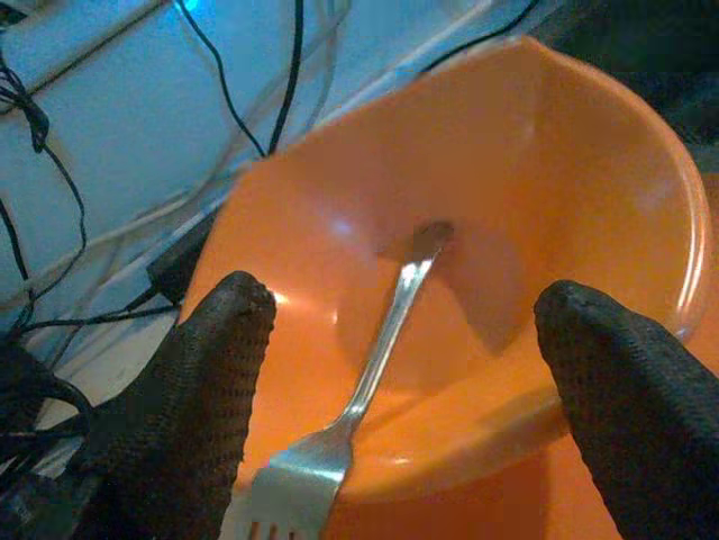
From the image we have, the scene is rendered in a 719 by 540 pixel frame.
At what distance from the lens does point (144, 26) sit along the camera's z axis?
366 mm

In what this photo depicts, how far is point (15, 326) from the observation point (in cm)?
43.2

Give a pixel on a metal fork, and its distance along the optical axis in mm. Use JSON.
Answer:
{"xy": [360, 417], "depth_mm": 164}

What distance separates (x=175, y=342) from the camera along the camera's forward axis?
0.246 feet

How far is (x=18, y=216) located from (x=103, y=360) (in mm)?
147

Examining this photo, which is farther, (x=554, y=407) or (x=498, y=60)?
(x=498, y=60)

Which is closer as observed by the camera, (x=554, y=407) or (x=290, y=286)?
(x=554, y=407)

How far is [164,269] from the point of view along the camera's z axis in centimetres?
41.3

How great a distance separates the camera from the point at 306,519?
112 millimetres

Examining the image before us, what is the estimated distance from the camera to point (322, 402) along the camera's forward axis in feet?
0.555

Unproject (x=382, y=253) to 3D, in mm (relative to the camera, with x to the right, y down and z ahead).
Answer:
(10, -7, 228)

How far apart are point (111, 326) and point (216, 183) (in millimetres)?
171

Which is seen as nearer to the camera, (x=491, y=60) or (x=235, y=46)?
(x=491, y=60)

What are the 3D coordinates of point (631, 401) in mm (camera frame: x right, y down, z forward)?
(41, 20, 69)

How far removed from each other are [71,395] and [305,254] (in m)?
0.202

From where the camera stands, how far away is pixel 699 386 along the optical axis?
6.3 cm

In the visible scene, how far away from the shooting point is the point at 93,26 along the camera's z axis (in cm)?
35.3

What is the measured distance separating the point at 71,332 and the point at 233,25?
32.6 cm
